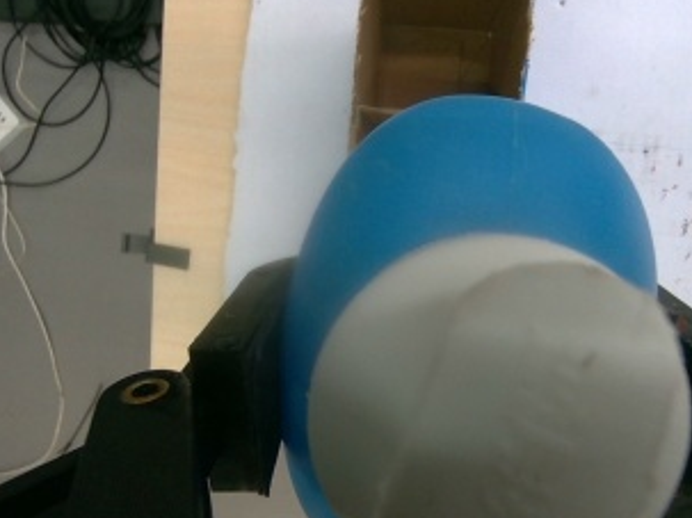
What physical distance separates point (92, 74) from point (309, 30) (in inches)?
38.71

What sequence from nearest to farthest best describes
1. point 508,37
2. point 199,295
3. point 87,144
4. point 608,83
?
point 508,37 → point 608,83 → point 199,295 → point 87,144

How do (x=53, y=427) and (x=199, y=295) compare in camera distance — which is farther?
(x=53, y=427)

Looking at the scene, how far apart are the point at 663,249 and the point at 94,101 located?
1255mm

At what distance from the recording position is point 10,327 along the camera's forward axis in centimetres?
134.0

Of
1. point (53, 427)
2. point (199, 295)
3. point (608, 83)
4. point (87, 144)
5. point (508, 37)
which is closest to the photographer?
point (508, 37)

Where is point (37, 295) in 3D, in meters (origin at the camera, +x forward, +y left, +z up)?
(1.319, 0.774, -0.093)

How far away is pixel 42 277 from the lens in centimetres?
131.1

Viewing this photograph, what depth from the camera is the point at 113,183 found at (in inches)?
49.46

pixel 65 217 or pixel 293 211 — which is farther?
pixel 65 217

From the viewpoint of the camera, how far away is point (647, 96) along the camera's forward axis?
0.414 m

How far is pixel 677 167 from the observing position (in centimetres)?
41.7

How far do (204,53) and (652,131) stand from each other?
1.377ft

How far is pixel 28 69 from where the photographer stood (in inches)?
49.34

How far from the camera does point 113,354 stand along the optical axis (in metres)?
1.303

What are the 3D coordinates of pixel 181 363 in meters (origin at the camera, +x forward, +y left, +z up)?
(0.531, 0.169, -0.109)

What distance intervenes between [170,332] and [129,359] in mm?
865

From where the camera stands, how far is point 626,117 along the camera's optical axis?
1.373 ft

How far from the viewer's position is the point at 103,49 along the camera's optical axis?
3.957 ft

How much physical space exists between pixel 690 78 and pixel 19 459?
1663mm

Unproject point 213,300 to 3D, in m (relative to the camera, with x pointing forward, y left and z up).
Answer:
(0.518, 0.133, -0.042)

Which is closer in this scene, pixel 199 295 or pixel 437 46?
pixel 437 46

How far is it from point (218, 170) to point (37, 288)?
1056 mm
